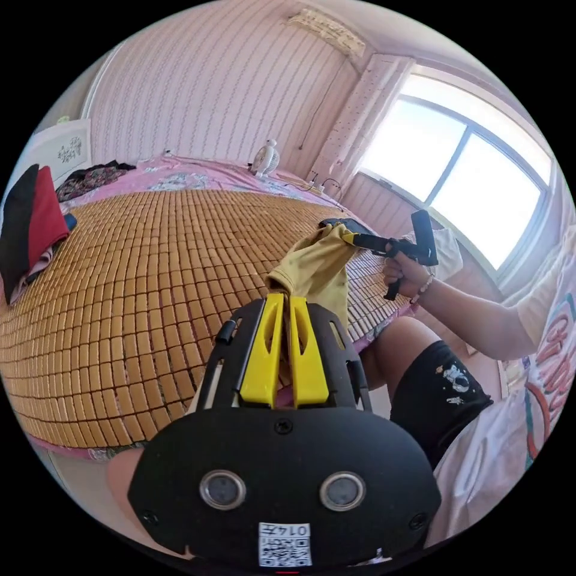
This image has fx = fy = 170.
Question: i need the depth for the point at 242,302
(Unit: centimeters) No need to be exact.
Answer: About 31 centimetres.

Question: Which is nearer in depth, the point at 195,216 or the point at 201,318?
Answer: The point at 201,318.

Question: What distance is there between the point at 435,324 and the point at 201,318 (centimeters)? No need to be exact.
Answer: About 186 centimetres.

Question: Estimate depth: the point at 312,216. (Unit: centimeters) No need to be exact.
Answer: About 81 centimetres.

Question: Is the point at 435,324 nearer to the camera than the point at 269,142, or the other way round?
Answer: The point at 269,142.

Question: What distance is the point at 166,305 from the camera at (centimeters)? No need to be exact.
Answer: About 24 centimetres.

